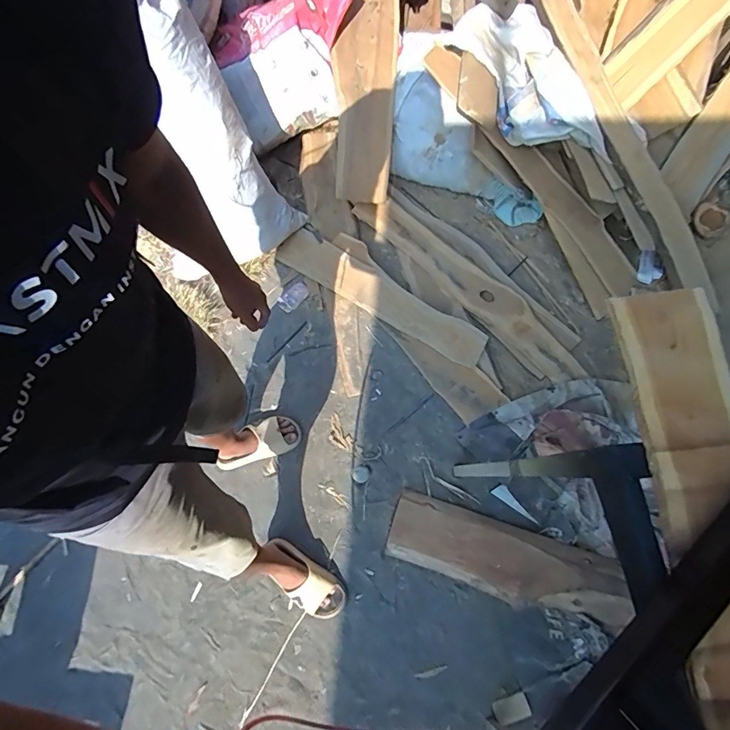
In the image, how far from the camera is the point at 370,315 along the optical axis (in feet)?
4.846

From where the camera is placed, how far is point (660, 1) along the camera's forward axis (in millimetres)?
1321

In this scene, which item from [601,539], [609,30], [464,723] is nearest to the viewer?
[464,723]

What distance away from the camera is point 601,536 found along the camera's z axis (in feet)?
4.103

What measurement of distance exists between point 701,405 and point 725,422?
0.034 metres

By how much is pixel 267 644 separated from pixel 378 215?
137.8 cm

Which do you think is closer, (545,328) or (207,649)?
(207,649)

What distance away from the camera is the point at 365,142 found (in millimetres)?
1545

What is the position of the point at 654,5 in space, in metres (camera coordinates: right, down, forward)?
(0.880, -1.094, 1.329)

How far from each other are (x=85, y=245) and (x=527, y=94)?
144.1cm

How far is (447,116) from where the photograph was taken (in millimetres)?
1433

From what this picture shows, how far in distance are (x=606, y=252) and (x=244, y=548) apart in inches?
55.66

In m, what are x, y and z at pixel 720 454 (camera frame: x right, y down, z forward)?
(0.491, 0.124, 0.603)

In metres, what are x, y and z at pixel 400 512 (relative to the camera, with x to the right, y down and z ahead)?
(0.104, 0.427, 1.264)

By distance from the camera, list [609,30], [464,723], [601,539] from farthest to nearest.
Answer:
1. [609,30]
2. [601,539]
3. [464,723]

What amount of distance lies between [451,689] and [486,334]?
101.8cm

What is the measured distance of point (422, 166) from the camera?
1546 millimetres

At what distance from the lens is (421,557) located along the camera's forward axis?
1.223 metres

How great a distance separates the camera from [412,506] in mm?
1263

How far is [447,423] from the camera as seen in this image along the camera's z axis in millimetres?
1390

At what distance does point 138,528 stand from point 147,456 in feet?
0.498

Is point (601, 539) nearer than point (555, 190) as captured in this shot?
Yes

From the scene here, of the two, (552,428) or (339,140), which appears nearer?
(552,428)
